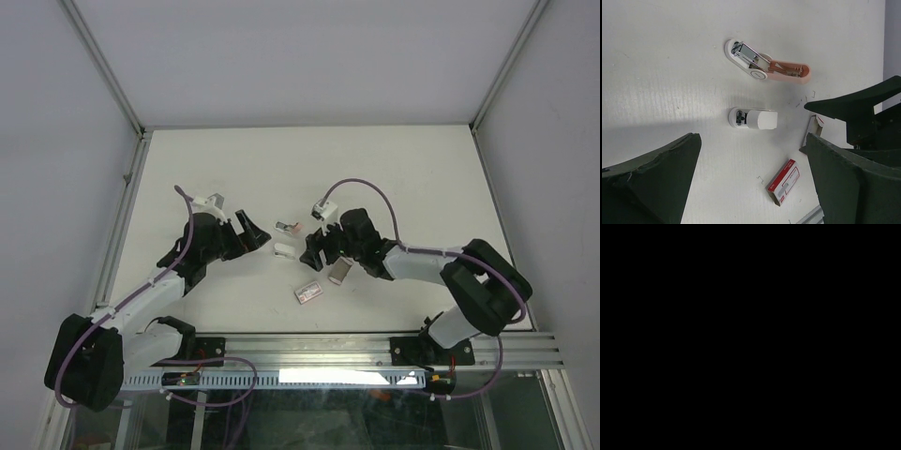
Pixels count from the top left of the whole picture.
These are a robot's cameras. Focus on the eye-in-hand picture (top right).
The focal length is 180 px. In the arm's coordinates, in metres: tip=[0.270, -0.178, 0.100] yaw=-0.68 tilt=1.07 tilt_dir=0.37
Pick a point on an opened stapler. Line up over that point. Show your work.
Opened stapler: pixel (766, 66)
Going straight down, the gripper lands at: (704, 128)
Offset right in the picture ≈ 0.077 m
Offset up in the picture ≈ 0.079 m
Picture right, in the arm's axes = (cos(yaw), sin(yaw)) = (cos(-0.68), sin(-0.68)) = (0.778, -0.629)
Picture up, in the arm's axes = (-sin(yaw), cos(yaw)) = (0.629, 0.778)
Move = offset right × picture right + offset up × picture up = 0.077 × (0.778, -0.629) + 0.079 × (0.629, 0.778) = (0.110, 0.013) m
New position = tip + move = (0.270, -0.178) + (0.110, 0.013) = (0.380, -0.165) m
Length of the move = √(0.110² + 0.013²) = 0.111 m
Already lined up (within 0.02 m)? 0.111 ≥ 0.02, so no
